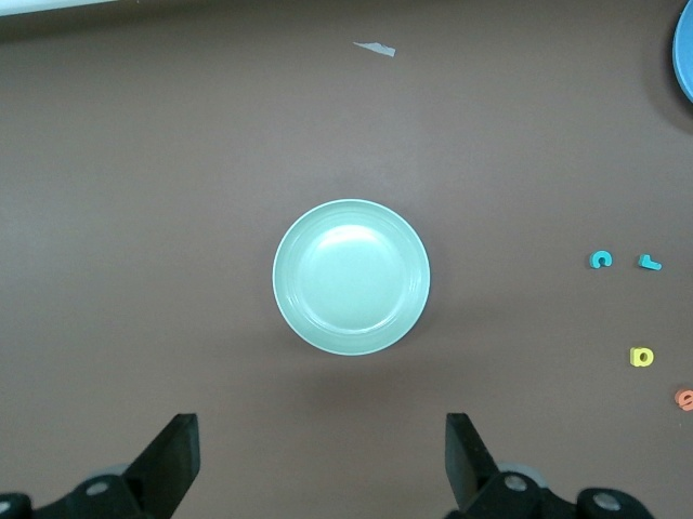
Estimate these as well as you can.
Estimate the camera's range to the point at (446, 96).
536mm
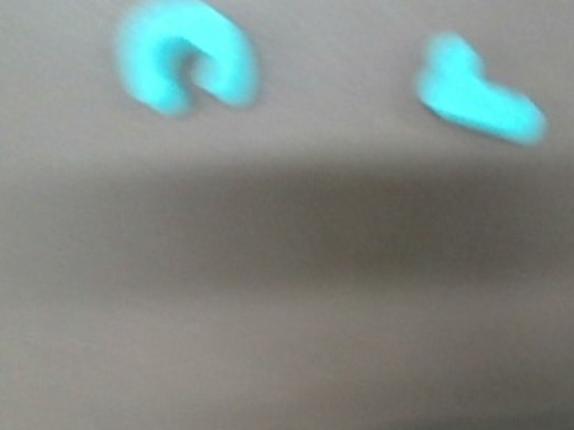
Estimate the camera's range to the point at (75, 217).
179mm
